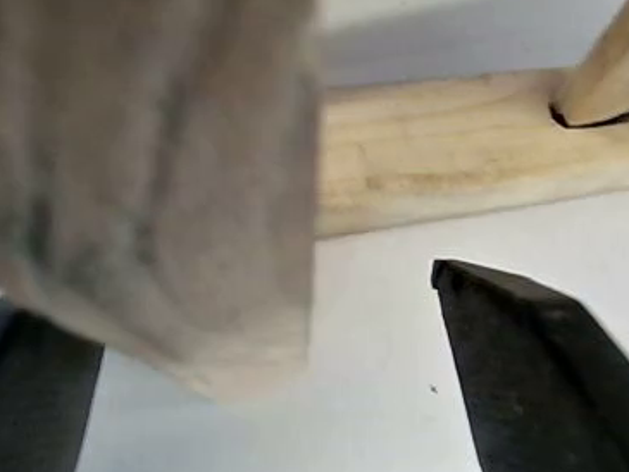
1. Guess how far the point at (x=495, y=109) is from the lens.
15.2 centimetres.
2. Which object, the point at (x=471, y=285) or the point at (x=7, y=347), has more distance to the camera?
The point at (x=471, y=285).
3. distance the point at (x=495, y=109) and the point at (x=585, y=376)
10.6 centimetres.
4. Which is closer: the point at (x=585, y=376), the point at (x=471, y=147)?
The point at (x=585, y=376).
